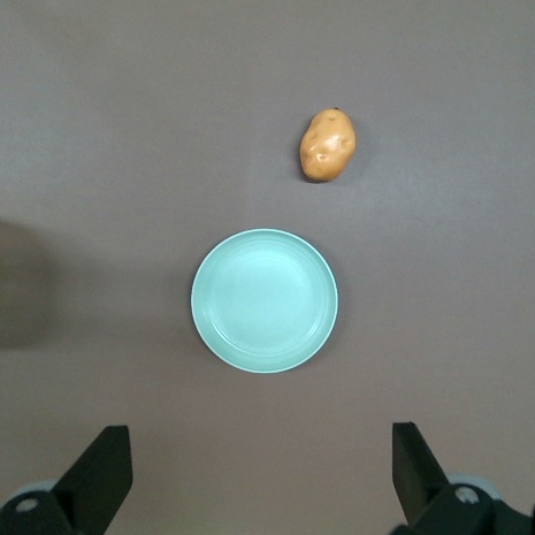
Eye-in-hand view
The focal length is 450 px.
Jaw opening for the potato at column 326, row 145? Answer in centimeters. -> approx. 6.7 cm
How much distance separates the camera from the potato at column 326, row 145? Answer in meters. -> approx. 0.548 m
